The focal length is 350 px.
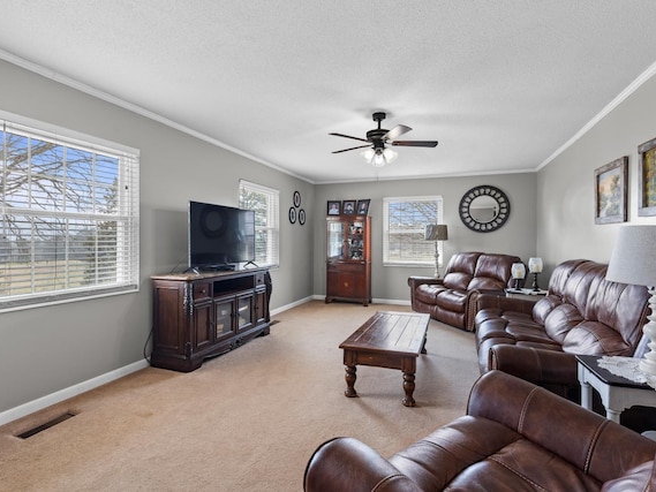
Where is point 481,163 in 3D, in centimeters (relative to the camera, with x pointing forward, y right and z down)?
(530, 238, -129)

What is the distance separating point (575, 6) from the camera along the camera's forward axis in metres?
1.76

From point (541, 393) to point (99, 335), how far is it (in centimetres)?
327

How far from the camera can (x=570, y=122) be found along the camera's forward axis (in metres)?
3.49

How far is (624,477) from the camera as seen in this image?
1.01 metres

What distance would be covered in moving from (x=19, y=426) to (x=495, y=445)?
2.90 metres

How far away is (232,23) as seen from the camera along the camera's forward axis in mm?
2016

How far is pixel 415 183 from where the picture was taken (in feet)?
21.1

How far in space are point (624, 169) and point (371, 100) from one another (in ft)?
7.18

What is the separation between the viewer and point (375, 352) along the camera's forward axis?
2652 millimetres

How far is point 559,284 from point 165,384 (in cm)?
376

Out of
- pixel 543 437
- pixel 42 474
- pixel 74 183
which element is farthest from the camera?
pixel 74 183

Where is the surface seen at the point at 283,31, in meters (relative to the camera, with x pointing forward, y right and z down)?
(2.07, -0.26, -1.27)

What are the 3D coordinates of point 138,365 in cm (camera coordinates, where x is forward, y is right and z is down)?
(338, -178, 113)

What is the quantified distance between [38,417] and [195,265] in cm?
168

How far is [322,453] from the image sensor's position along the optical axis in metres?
1.01

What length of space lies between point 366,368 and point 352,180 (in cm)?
425

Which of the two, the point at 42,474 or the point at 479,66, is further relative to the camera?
the point at 479,66

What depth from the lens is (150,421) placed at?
242 cm

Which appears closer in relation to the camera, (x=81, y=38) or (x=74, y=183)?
(x=81, y=38)

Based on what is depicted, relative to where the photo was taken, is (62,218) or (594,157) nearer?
(62,218)

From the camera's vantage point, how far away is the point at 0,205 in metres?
2.44

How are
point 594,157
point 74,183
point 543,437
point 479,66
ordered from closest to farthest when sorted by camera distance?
point 543,437 → point 479,66 → point 74,183 → point 594,157
